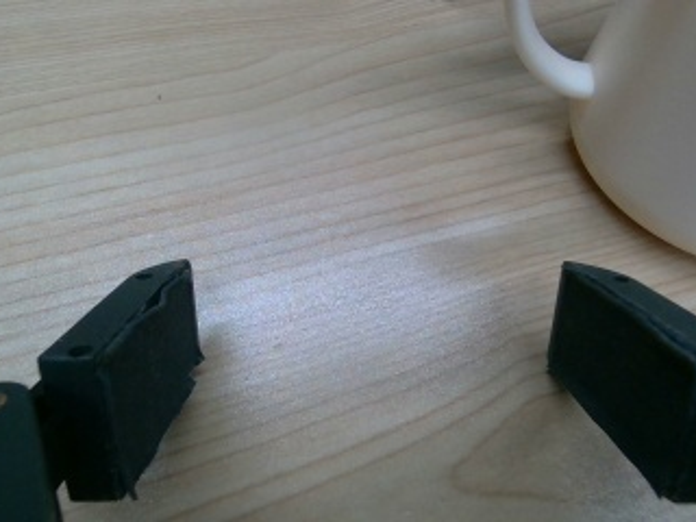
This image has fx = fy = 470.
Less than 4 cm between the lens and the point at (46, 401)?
No
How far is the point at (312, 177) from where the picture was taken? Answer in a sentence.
The camera sees the point at (312, 177) at a depth of 12.7 cm.
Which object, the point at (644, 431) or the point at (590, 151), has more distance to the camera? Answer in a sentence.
Comparing how far the point at (644, 431) and the point at (590, 151) are from the camera, the farther is the point at (590, 151).
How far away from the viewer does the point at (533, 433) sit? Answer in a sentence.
The depth of the point at (533, 433) is 9.7 cm.
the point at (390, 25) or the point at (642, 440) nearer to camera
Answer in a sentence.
In this photo, of the point at (390, 25) and the point at (642, 440), the one closer to the camera is the point at (642, 440).
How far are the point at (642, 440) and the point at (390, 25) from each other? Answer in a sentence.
Measured in 3D, the distance from the point at (642, 440) to the point at (390, 25) is 14.2 cm.
